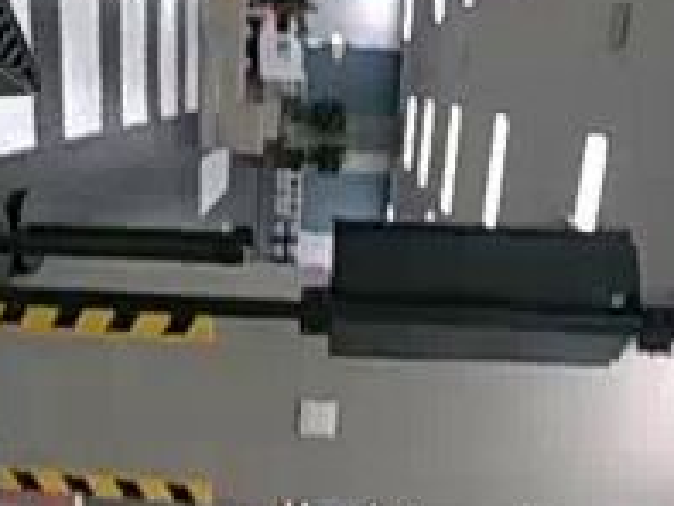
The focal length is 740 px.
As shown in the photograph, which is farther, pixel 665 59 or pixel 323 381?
pixel 665 59

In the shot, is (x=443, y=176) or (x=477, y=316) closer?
(x=477, y=316)

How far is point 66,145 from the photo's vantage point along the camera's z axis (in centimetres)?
324.6

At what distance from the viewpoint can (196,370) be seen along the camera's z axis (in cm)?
248.9

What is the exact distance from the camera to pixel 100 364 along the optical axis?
2.48 meters

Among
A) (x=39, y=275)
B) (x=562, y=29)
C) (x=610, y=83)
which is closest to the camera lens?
(x=39, y=275)

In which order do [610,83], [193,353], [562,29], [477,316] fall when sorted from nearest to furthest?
1. [477,316]
2. [193,353]
3. [610,83]
4. [562,29]

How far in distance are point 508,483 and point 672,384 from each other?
2.134ft

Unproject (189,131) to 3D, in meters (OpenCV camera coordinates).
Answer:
(-1.222, -0.997, 6.144)

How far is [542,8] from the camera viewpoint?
19.124 ft

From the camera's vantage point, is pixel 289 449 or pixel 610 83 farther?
pixel 610 83

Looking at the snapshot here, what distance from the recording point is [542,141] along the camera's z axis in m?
5.50

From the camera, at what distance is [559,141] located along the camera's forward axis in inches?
200.44

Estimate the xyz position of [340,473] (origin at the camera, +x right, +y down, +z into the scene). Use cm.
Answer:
(1.0, 78.2, 257.4)

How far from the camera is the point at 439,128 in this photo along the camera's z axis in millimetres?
9218

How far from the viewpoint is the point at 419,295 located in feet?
5.58

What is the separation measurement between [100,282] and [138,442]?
631mm

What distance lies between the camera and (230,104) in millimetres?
7191

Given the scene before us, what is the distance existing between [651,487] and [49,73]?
9.144 feet

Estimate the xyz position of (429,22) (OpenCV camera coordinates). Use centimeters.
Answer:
(128.2, -324.2, 1071.8)

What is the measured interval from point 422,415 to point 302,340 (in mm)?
492

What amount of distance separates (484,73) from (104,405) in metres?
6.19

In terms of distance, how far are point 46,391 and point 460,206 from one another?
5936mm
